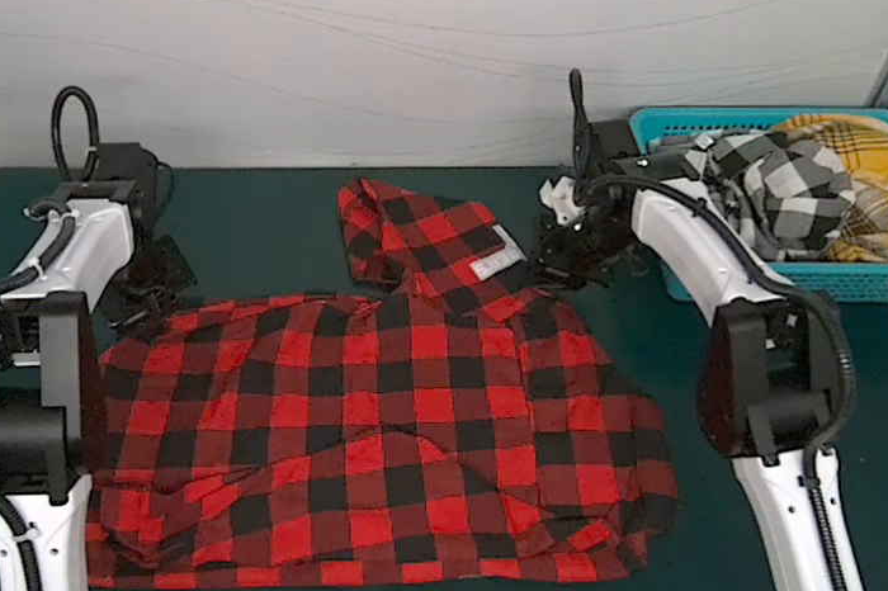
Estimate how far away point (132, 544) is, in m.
0.893
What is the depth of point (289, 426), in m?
0.989
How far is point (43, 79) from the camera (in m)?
1.161
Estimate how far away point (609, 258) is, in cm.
98.5
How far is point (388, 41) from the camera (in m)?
1.127
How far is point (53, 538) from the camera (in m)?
0.624
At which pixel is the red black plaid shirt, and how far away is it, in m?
(434, 412), 1.003 m
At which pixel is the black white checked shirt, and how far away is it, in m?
(801, 185), 1.070 m
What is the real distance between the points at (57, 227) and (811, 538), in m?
0.634
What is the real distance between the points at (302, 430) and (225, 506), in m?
0.119
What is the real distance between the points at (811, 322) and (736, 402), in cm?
8.4
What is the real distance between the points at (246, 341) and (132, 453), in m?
0.172
